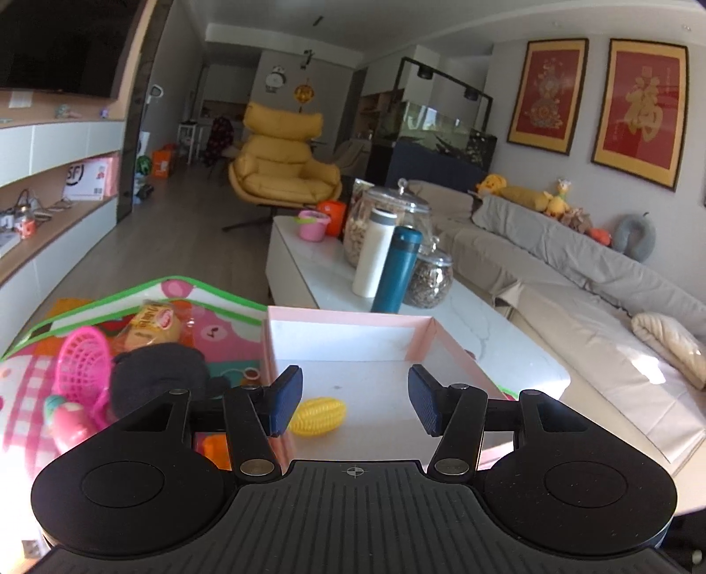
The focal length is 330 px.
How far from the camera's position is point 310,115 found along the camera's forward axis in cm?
242.5

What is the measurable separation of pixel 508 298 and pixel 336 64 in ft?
17.225

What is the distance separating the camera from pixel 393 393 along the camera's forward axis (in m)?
0.342

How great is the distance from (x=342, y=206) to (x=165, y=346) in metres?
1.102

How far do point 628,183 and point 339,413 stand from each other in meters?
2.275

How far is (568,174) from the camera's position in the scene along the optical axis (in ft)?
6.275

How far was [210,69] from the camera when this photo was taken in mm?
4594

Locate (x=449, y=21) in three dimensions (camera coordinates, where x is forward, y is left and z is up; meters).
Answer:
(2.521, -1.014, 2.849)

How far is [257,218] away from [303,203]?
77.2 cm

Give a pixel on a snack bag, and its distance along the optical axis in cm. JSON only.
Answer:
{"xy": [152, 325], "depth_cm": 27.9}

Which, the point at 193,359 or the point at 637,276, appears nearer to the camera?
the point at 193,359

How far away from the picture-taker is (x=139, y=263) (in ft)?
4.937

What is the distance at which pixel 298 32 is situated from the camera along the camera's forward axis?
4.091 m

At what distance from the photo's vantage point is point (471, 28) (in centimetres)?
231.9

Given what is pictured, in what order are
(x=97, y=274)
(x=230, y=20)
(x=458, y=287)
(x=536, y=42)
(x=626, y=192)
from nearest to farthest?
(x=458, y=287), (x=97, y=274), (x=626, y=192), (x=536, y=42), (x=230, y=20)

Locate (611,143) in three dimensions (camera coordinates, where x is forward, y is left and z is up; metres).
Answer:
(1.541, -1.733, 0.989)

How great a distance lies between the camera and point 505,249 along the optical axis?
1746mm
